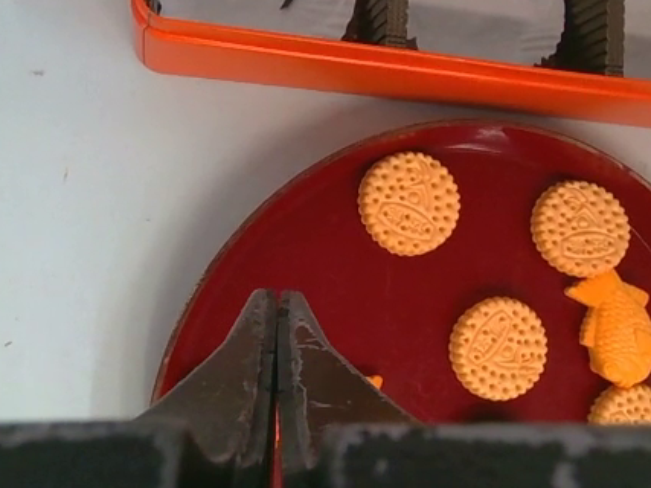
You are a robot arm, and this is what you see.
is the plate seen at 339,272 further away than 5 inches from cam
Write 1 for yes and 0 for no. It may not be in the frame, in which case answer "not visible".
1
